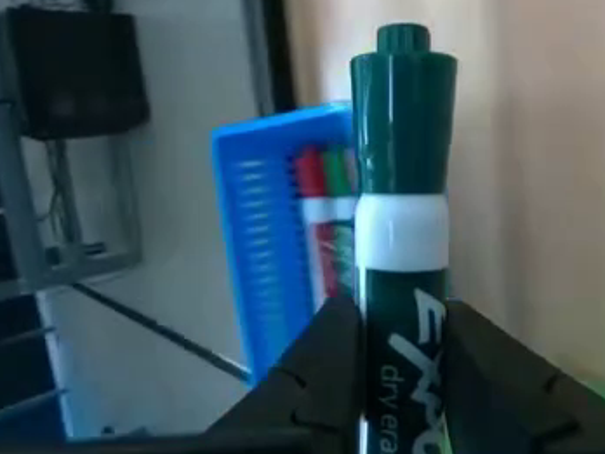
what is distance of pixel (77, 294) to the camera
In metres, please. Approximately 3.84 metres.
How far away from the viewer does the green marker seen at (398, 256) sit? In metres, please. Approximately 0.09 metres.
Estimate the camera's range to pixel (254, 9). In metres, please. Approximately 0.32 metres.
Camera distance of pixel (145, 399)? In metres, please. Approximately 3.21 metres.
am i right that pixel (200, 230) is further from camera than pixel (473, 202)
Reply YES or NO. YES.
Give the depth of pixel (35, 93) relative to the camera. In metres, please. Approximately 2.19 metres.
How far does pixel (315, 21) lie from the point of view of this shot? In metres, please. Approximately 0.31 metres.
